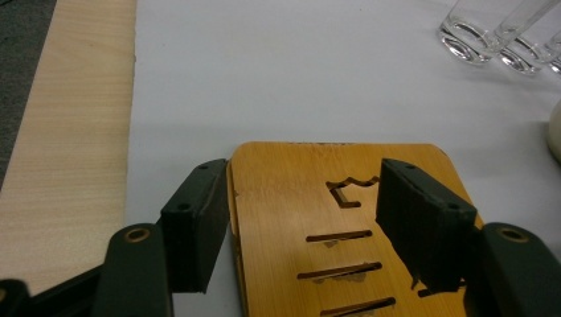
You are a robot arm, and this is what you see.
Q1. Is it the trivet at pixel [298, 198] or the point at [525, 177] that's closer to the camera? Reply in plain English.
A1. The trivet at pixel [298, 198] is nearer.

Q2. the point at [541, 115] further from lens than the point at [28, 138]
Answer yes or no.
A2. Yes

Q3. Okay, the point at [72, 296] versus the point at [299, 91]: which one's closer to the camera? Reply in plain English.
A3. The point at [72, 296], by the look of it.

